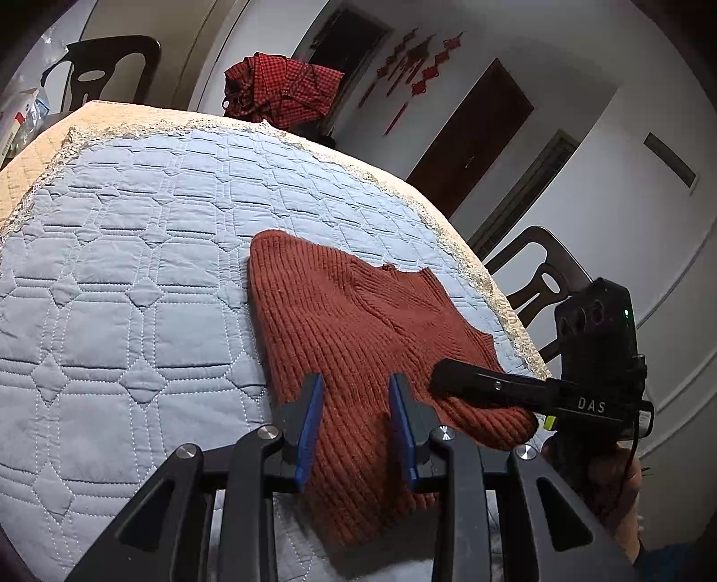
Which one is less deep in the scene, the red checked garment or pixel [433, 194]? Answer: red checked garment
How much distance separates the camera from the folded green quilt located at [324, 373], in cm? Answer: Not in this picture.
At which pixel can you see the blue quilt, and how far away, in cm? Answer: [134, 278], 13.9 centimeters
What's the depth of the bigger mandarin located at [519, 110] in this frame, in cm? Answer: No bigger mandarin in view.
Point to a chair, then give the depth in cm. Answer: [537, 278], 71.7 centimeters
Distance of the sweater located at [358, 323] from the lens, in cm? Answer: 17.5
